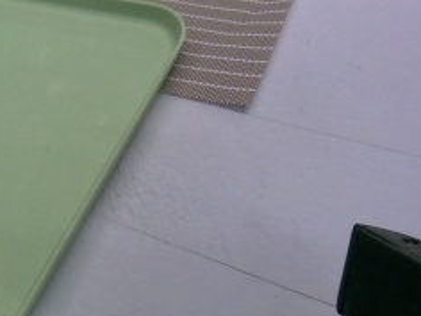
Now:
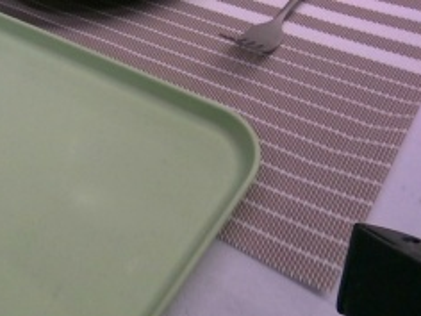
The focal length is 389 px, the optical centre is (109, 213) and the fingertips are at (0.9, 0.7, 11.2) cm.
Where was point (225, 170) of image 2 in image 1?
[161, 49]
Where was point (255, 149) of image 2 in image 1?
[182, 32]
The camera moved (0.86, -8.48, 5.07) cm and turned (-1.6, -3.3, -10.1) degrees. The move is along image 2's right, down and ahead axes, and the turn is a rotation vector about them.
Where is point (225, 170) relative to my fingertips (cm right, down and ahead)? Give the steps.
Match in image 1: (161, 49)
Lens distortion: small
Corrected for the turn = (161, 49) rotated by (1.6, 3.3, 10.1) degrees = (214, 48)
Disparity in y = 48 - 170 = -122 px
Pixels from centre = 48 - 213 = -165 px
Depth = (focal length * move down - pixels from centre * move ahead) / disparity = (389 * (-8.48) - (-165) * 5.07) / (-122) = (-3298.72 - (-836.55)) / (-122) = -2462.17 / (-122) = 20.2 cm
Right of the camera = (x - centre x) * depth / focal length = (225 - 109) * 20.2 / 389 = 6.0 cm
Down from the camera = (y - centre y) * depth / focal length = (170 - 213) * 20.2 / 389 = -2.2 cm
Offset = (right, down, depth) - fingertips = (6.0, -2.2, 20.2) - (0.9, 0.7, 11.2) = (5.1, -2.9, 9.0) cm
Between the fingers? no
